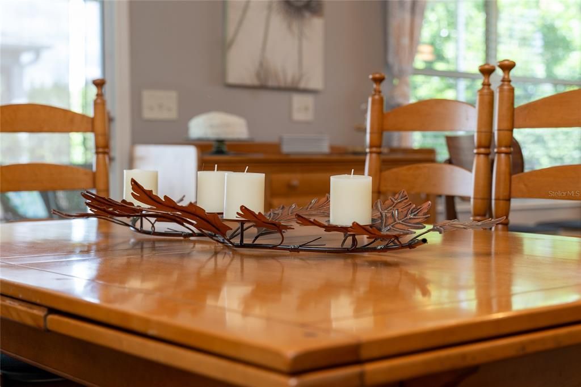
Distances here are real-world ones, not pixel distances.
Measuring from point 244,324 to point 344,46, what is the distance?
352 cm

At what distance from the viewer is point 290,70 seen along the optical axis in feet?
12.3

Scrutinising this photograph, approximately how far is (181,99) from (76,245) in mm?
2338

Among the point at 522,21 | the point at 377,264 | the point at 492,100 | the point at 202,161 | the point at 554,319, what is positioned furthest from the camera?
the point at 522,21

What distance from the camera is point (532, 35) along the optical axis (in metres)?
5.10

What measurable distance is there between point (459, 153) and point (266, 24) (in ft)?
3.88

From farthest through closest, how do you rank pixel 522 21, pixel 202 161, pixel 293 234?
pixel 522 21 → pixel 202 161 → pixel 293 234

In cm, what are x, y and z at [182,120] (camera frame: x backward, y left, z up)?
(-343, 51, 35)

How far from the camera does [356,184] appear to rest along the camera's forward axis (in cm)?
106

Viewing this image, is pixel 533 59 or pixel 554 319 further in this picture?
pixel 533 59

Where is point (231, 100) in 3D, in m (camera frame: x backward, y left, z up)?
(-3.58, 0.30, 0.46)

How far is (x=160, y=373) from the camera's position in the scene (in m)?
0.73

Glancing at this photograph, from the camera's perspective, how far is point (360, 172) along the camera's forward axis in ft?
11.0

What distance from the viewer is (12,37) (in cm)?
308

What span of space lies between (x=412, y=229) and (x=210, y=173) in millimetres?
360

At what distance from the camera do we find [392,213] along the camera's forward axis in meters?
1.10

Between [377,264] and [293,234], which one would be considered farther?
[293,234]

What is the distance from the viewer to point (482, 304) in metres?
0.70

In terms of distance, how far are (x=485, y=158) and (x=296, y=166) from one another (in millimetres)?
1450

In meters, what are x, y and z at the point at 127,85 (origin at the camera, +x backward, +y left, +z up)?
(-3.27, 0.74, 0.49)

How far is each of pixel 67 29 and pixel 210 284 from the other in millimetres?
2713

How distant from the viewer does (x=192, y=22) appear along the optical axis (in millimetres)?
3445

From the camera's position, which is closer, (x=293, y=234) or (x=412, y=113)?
(x=293, y=234)
